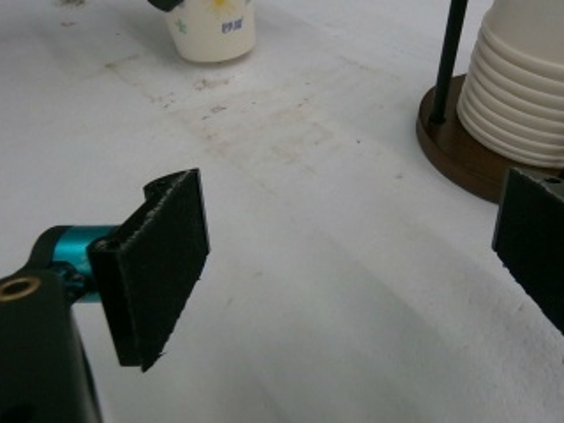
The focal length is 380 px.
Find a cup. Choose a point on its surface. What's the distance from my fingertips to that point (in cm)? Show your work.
Where the fingertips would meet: pixel (350, 233), depth ~ 11.2 cm
Cup: pixel (210, 23), depth ~ 22.8 cm
Ahead = object depth - fingertip depth = 22.8 - 11.2 = 11.6 cm
Right of the fingertips ~ -7.4 cm
Down from the fingertips ~ -11.9 cm
Straight-line distance = sqrt(ahead**2 + right**2 + down**2) = sqrt(11.6**2 + (-7.4)**2 + (-11.9)**2) = 18.2 cm
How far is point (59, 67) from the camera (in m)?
0.251
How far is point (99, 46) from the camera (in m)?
0.274
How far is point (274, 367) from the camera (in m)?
0.120
